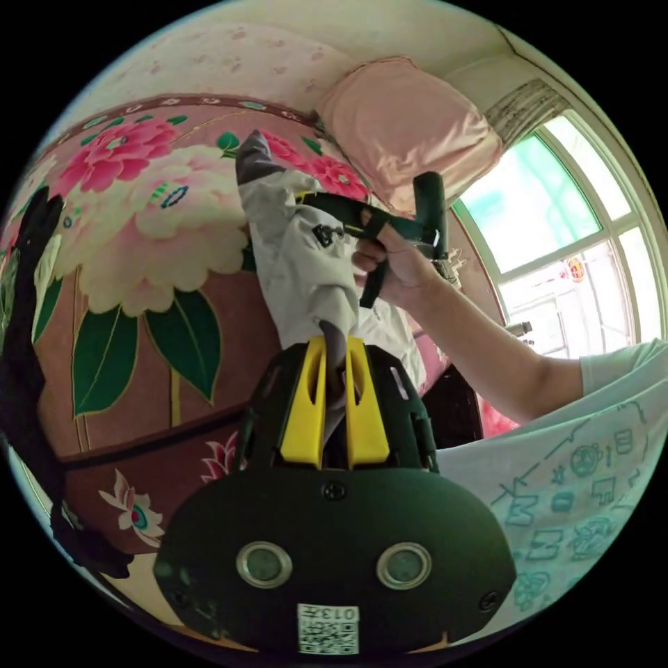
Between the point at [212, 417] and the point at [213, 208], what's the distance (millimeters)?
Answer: Approximately 514 millimeters.
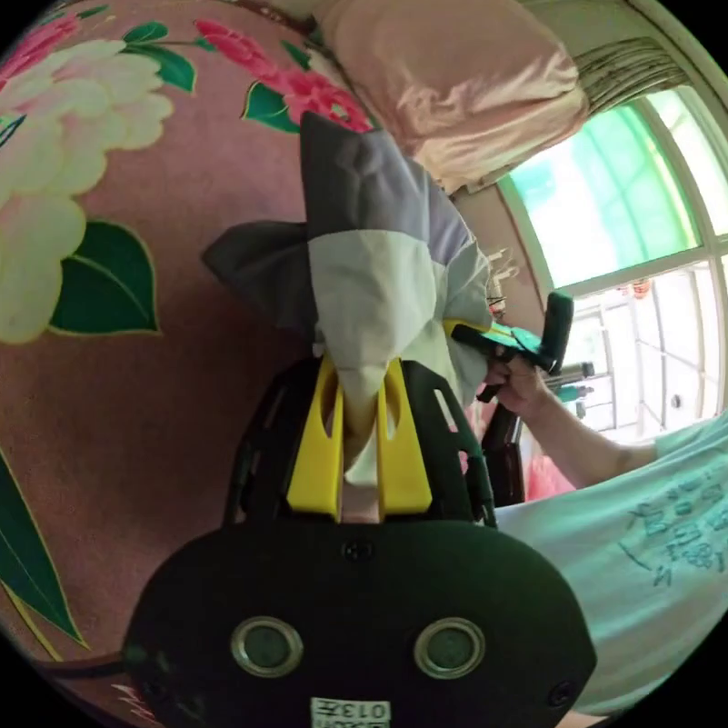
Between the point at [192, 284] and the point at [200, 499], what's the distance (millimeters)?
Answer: Approximately 208 millimeters.
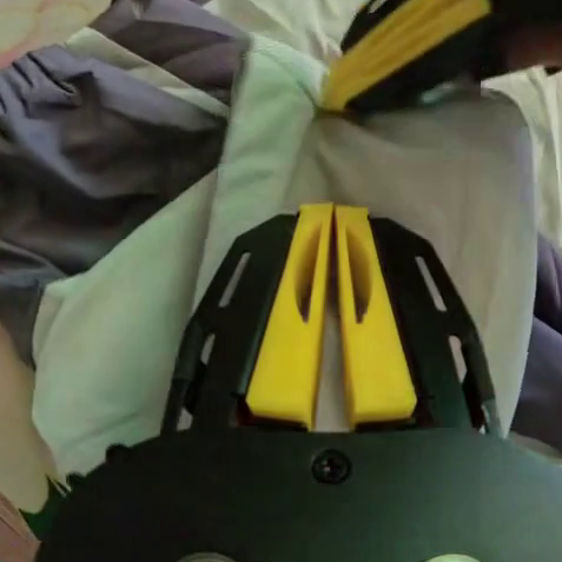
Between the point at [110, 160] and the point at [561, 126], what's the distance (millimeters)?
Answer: Approximately 391 millimeters.
